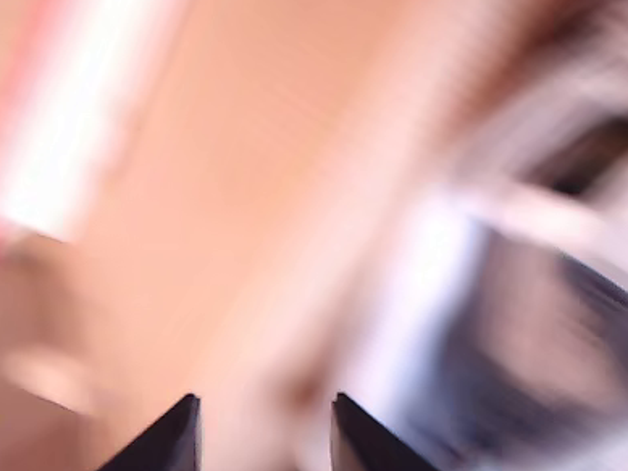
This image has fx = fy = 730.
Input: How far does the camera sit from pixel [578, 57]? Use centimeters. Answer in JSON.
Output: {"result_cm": 16.4}
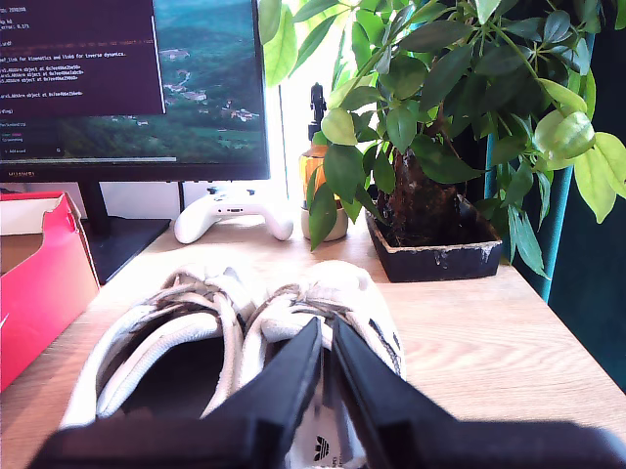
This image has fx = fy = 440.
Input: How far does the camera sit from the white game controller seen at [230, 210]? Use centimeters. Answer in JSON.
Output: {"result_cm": 60.5}
